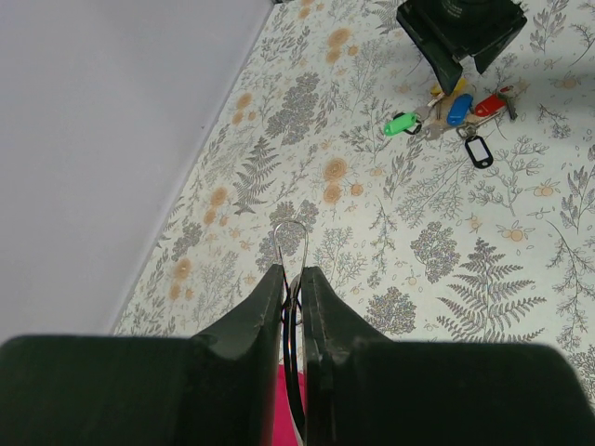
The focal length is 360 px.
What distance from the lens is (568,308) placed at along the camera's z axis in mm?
342

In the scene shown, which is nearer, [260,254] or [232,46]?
[260,254]

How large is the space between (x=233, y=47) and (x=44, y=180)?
47.3 cm

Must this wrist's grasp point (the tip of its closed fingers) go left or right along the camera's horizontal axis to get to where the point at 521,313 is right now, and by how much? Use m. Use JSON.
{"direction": "right", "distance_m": 0.226}

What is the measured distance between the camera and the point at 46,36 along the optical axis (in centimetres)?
53.7

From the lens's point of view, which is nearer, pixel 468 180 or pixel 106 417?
pixel 106 417

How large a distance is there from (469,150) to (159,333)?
0.560m

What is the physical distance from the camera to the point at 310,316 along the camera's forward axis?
3.60 inches

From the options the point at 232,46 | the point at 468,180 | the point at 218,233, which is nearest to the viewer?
the point at 468,180

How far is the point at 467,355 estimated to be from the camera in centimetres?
3.3

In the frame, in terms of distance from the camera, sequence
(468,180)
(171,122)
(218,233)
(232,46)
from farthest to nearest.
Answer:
(232,46) > (171,122) > (218,233) > (468,180)

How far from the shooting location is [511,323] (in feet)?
1.185

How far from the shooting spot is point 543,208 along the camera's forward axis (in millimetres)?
383

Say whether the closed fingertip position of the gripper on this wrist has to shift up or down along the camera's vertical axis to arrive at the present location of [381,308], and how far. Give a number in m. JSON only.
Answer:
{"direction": "down", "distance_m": 0.078}

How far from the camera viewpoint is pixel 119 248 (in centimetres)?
70.0

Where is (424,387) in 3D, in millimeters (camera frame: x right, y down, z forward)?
(11, 14, 31)

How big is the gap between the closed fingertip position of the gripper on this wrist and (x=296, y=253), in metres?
0.383

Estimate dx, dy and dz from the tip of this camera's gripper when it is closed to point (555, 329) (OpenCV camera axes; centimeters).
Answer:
(24.8, 7.8, 19.2)

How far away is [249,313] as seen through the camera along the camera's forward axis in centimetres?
9.2

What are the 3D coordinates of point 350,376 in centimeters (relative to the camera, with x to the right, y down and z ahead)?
(0.5, 1.3, 3.2)

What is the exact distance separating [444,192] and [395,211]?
0.211 ft

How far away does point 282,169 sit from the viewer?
60.8cm

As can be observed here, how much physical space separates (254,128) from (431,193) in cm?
37.2

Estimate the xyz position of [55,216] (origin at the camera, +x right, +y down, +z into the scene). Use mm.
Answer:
(-410, -20, 600)

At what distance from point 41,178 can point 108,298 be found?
25.7 centimetres

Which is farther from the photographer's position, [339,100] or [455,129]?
[339,100]

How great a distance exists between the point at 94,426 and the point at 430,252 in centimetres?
43.6
